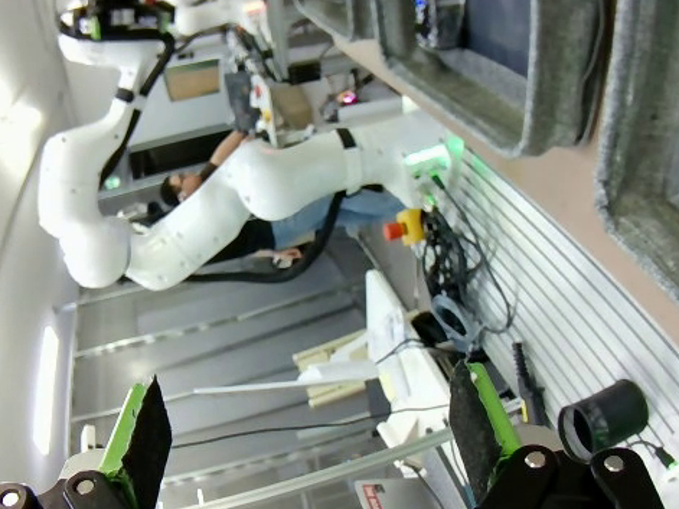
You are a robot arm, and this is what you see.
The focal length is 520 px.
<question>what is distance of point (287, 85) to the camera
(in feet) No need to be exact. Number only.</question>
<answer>8</answer>
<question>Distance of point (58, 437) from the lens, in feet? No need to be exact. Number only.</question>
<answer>10</answer>
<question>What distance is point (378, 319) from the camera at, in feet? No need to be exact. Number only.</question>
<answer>4</answer>
